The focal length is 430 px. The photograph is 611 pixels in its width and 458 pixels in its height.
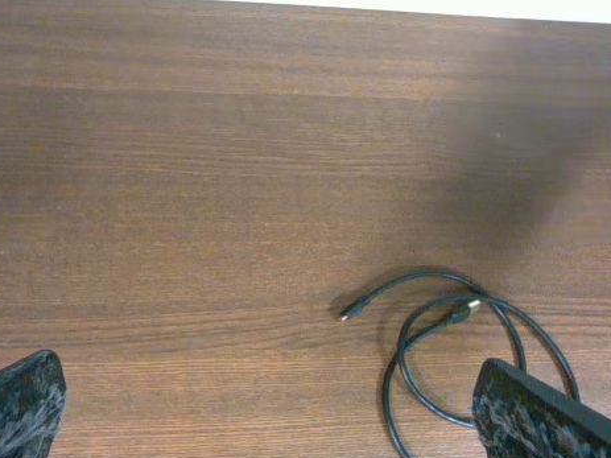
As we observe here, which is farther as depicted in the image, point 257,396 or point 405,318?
point 405,318

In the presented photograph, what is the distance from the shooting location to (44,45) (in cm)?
45.7

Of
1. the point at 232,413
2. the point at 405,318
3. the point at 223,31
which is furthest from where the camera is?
the point at 223,31

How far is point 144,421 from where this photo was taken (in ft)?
1.065

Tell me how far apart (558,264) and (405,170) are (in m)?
0.178

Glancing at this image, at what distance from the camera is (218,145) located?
43.9 cm

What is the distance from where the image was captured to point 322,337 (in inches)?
14.77

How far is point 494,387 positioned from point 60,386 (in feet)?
0.306

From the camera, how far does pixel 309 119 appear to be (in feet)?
1.543

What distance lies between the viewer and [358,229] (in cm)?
42.5

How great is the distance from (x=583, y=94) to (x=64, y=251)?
623 millimetres

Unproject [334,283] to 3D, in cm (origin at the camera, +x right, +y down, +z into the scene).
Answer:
(2.6, 5.0, 39.7)

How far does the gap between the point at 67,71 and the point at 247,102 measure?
19.8 centimetres

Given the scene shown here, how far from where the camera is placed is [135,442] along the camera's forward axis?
0.318 metres

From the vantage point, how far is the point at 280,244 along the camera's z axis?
0.404m

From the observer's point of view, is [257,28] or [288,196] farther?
[257,28]

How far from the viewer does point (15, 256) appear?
0.358m

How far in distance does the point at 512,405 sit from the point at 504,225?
0.405 m

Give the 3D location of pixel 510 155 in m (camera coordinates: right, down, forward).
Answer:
(0.229, -0.083, 0.494)

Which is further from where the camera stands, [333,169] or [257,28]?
[257,28]

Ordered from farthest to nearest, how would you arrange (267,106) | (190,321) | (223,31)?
(223,31), (267,106), (190,321)

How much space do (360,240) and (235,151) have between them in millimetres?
157

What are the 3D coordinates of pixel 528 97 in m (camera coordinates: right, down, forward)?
(0.271, -0.161, 0.537)
